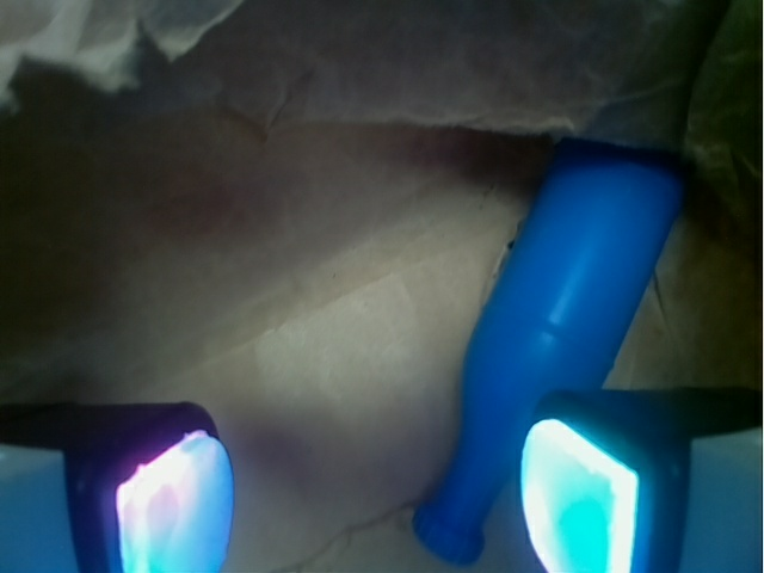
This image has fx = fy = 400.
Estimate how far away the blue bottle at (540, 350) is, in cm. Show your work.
True size ≈ 3.2 cm
Opposite edges: (477, 322), (604, 378)
Size in the image = √((604 − 477)² + (378 − 322)²) = 139 px
Distance = focal length × true size / size in the image = 400 × 3.2 / 139 = 9.2 cm
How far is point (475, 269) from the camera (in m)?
0.118
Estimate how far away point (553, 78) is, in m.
0.067
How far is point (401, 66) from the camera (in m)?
0.072
